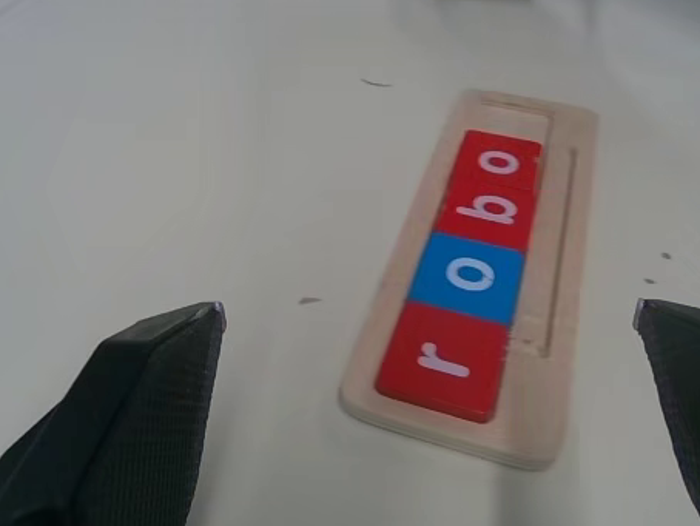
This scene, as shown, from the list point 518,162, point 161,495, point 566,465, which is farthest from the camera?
point 518,162

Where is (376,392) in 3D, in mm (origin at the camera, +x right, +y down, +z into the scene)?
(7, 32, 151)

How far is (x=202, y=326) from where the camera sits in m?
0.099

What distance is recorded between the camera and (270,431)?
15.7 centimetres

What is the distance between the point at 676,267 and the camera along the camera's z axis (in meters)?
0.189

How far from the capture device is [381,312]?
6.75 inches

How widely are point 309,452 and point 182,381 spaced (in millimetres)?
77

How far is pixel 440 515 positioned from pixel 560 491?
1.13 inches

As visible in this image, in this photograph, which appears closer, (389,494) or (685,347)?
(685,347)

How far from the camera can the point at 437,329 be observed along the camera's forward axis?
0.524ft

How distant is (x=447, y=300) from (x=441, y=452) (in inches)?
1.61

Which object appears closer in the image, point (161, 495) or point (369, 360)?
point (161, 495)

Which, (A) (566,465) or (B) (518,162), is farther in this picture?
(B) (518,162)

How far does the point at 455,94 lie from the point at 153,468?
21.9cm

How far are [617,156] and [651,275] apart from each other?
6.2 cm

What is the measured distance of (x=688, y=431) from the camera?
85 mm

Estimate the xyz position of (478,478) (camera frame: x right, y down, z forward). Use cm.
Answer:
(3.1, 5.2, 14.6)

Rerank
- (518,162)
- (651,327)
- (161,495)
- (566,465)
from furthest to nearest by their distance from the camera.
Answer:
1. (518,162)
2. (566,465)
3. (651,327)
4. (161,495)

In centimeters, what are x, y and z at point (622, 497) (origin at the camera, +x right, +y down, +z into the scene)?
(6.3, 5.4, 13.6)

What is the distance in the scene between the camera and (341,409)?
161 millimetres

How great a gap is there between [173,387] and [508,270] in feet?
0.390

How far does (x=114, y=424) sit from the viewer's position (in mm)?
64

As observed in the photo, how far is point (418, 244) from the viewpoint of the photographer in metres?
0.192
